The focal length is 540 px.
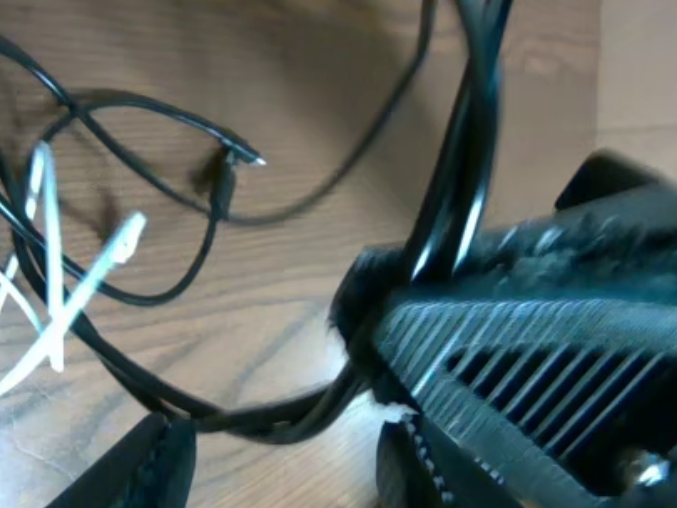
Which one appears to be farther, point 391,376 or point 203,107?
point 203,107

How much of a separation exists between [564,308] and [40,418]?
0.761ft

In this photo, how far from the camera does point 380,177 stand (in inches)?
16.62

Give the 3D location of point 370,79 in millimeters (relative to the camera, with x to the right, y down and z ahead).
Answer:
(22, -128, 401)

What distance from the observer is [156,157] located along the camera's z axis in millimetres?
267

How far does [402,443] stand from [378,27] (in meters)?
0.37

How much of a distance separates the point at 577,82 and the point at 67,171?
715 mm

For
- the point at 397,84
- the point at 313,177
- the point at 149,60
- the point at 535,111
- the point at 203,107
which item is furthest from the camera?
the point at 535,111

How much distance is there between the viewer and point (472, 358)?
0.09m

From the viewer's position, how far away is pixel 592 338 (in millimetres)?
92

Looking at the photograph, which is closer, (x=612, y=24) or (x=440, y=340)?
(x=440, y=340)

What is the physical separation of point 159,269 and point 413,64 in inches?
10.95

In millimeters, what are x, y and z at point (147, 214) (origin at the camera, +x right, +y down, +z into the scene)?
(-96, -20, 266)

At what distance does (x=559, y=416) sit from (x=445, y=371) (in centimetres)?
2.7

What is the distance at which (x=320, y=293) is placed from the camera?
1.241ft

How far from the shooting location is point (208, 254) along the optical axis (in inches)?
11.74

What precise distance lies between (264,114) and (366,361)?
0.851ft

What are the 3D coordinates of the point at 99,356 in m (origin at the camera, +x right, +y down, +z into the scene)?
(-0.115, 0.049, 0.251)

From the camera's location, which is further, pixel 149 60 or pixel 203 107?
pixel 203 107

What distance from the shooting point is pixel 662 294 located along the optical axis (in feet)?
0.29

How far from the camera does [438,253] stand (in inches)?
3.42

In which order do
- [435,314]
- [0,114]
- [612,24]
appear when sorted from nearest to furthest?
[435,314] < [0,114] < [612,24]

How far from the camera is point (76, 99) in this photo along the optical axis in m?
0.23
